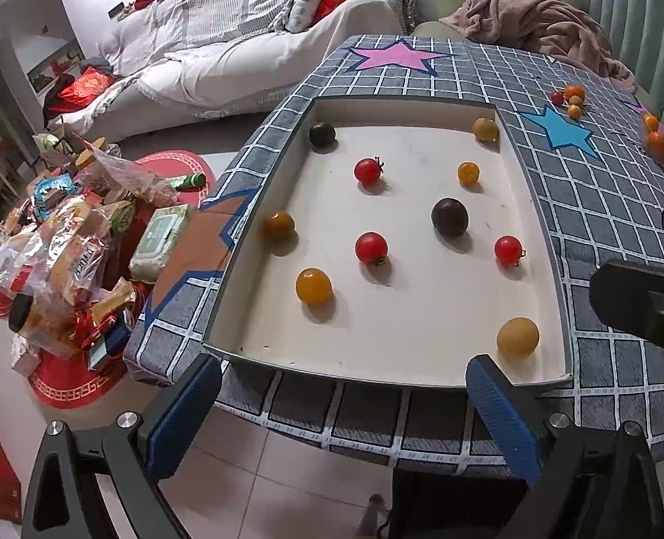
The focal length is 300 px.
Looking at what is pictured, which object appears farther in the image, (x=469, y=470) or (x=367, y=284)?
(x=367, y=284)

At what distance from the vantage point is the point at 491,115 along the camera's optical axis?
26.2 cm

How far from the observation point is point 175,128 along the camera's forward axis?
157.7cm

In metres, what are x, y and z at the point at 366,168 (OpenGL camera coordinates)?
(0.028, 0.083, -0.237)

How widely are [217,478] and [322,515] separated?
0.28 m

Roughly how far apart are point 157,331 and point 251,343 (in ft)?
0.28

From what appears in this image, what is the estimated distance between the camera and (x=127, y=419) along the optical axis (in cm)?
6.3

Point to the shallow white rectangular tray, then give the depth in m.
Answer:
(412,351), 0.171 m

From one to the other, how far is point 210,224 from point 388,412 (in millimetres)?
214

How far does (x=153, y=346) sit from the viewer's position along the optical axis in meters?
0.20

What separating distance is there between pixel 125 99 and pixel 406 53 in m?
1.66

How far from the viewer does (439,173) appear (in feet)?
0.81

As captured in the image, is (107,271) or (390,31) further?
(390,31)

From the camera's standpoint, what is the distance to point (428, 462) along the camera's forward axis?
133 mm

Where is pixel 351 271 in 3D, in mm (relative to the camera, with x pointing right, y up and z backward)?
(13, -2, -207)

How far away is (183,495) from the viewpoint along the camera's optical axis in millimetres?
559

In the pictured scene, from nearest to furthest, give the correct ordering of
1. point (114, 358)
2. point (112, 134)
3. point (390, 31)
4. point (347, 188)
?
point (347, 188) → point (114, 358) → point (390, 31) → point (112, 134)

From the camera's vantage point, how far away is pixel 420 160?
261 mm
